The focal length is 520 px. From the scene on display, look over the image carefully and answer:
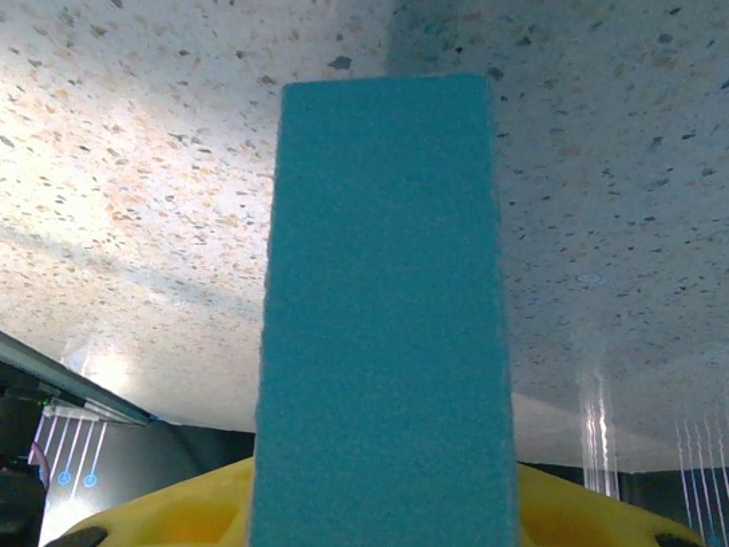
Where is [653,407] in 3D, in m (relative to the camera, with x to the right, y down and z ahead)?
(0.196, 0.091, 0.348)

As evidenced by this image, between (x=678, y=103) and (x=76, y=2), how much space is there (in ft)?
0.37

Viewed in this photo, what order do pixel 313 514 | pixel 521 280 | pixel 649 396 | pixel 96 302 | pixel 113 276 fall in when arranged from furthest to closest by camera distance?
pixel 649 396, pixel 96 302, pixel 113 276, pixel 521 280, pixel 313 514

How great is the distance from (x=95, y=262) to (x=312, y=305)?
0.562 feet

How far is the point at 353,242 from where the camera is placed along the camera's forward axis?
0.209ft

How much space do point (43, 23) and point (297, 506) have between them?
0.10 m

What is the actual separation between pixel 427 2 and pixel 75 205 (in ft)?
0.42

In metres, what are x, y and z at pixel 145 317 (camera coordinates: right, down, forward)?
(-0.112, 0.023, 0.265)

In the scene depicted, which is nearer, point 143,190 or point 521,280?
point 143,190

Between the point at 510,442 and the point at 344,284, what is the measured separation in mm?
26

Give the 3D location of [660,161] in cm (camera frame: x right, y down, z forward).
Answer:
(6.6, -2.5, 11.4)

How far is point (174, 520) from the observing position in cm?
6.9

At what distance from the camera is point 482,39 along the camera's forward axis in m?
0.09

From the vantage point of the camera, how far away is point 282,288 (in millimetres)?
63

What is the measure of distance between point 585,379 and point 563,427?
0.18 meters

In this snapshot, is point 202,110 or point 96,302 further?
point 96,302

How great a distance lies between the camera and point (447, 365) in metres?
0.06

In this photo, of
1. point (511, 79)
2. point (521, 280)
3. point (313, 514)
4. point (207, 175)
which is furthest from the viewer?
point (521, 280)

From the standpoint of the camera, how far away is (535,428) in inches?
18.62

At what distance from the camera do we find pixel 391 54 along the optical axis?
0.10 meters

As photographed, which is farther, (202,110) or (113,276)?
(113,276)

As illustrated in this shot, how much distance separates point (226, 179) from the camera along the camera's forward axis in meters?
0.14

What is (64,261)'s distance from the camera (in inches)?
8.03
